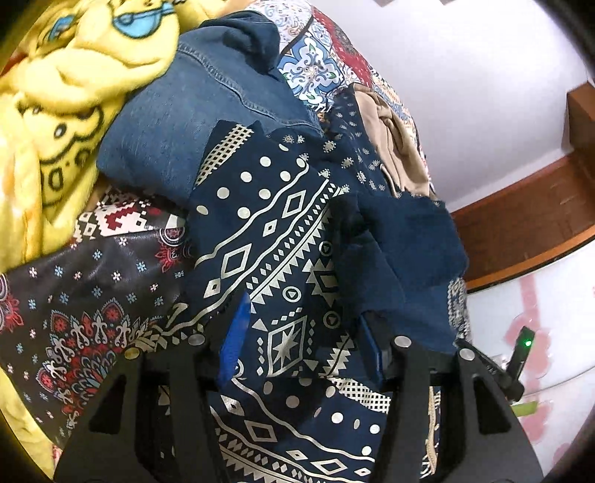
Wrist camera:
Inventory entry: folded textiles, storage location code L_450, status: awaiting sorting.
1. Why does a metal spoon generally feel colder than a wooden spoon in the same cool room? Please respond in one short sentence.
Metal conducts heat away from the hand more quickly than wood does.
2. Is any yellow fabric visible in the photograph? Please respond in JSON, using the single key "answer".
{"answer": "yes"}
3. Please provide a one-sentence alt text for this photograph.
A black gripper is positioned over a pile of assorted patterned and plain fabrics beside a pale wall.
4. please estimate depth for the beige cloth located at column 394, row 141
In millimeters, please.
339 millimetres
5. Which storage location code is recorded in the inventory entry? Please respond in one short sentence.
The recorded storage location code is L_450.
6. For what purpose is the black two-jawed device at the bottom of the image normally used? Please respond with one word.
Gripping
